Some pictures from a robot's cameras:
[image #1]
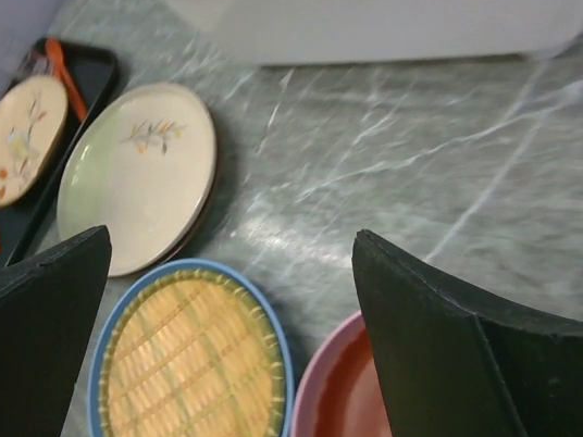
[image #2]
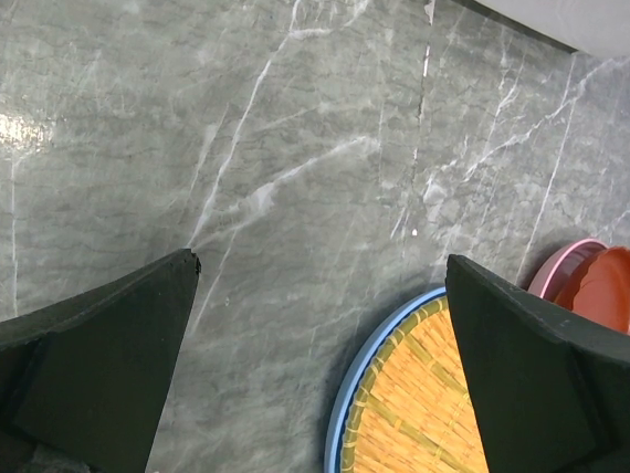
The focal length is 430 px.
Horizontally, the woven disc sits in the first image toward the left.
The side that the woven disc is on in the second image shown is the right.
